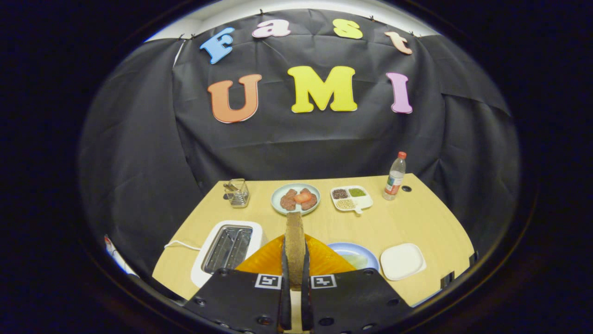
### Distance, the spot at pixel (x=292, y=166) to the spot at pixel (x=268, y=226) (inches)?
They're about 18.2 in apart.

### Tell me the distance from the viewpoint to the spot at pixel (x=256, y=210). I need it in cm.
Roughly 56.9 cm from the viewpoint.

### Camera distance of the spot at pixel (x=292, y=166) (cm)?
Close to 87.0 cm.

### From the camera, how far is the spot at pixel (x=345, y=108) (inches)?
Roughly 28.5 in.

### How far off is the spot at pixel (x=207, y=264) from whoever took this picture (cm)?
Looks like 17.1 cm.

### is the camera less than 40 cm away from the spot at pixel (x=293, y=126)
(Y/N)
N.

